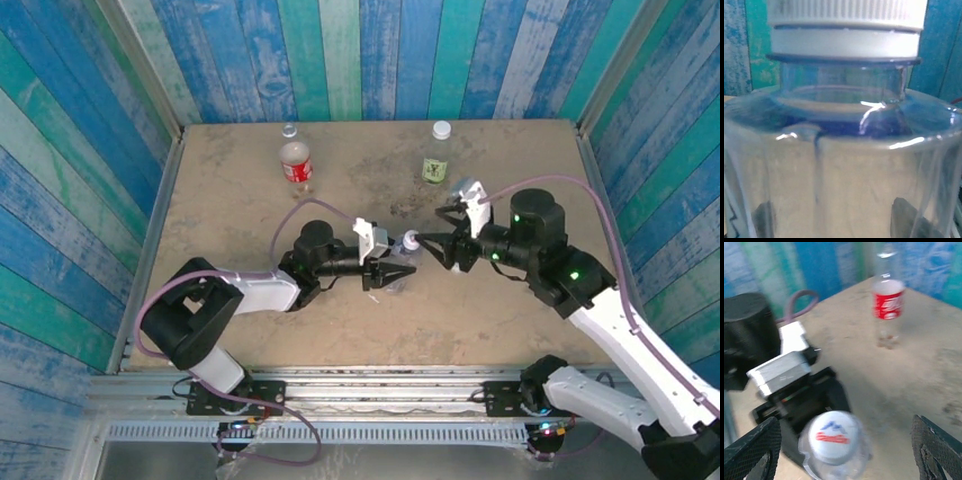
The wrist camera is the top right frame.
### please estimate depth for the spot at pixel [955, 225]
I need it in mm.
338 mm.

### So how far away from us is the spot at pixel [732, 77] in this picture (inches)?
25.7 in.

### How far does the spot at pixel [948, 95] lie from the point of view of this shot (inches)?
25.9 in.

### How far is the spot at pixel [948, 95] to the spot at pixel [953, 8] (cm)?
20.4 cm.

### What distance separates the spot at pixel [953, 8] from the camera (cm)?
56.1 cm.

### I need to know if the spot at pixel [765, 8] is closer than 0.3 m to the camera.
No.

